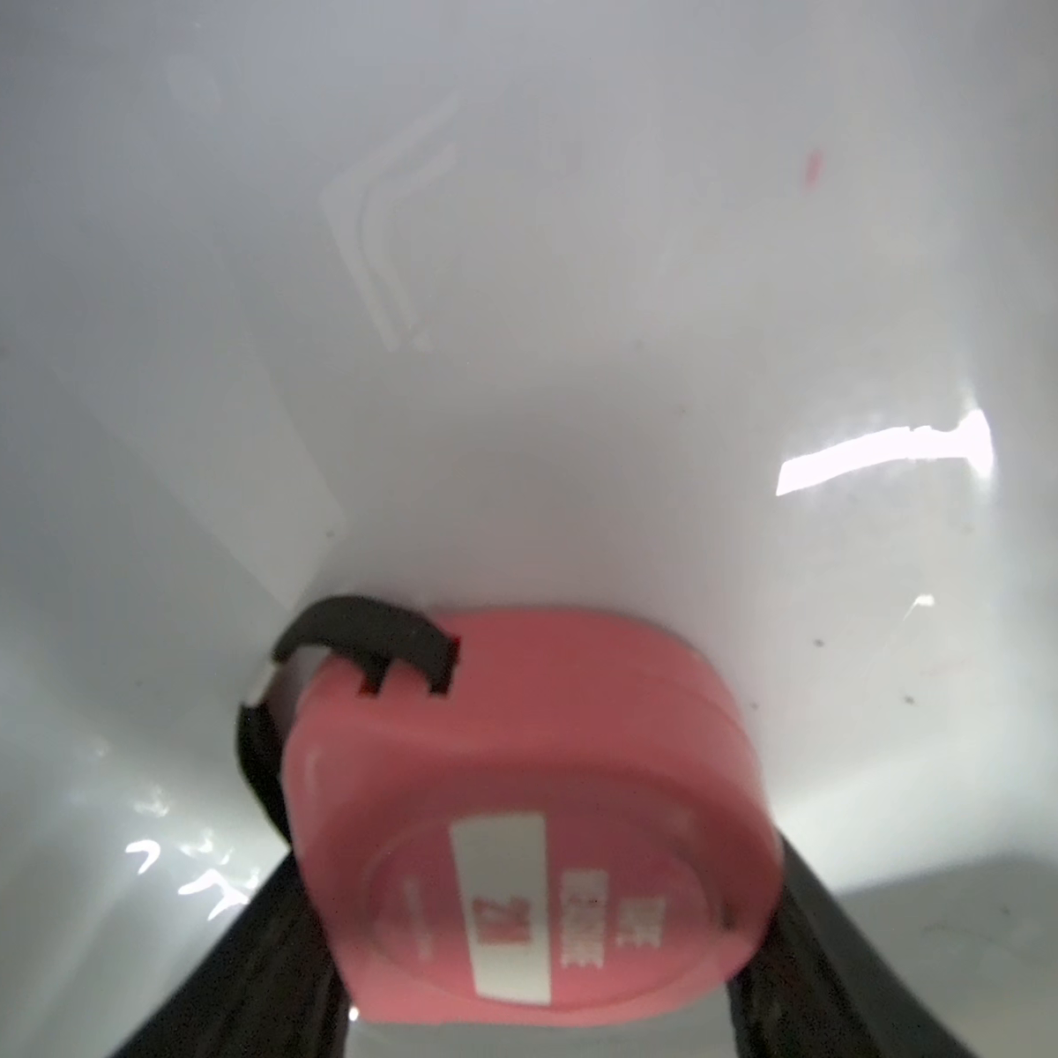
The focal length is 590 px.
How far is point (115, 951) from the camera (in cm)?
9.8
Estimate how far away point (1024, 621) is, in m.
0.069
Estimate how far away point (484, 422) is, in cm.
6.1
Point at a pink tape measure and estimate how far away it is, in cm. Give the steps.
Pixel: (537, 846)
Edge pixels: (287, 809), (769, 818)
Size in the image = sqrt((769 - 287)^2 + (818 - 809)^2) = 482 px
True size ≈ 5.4 cm
Distance = focal length * true size / size in the image = 590 * 5.4 / 482 = 6.6 cm
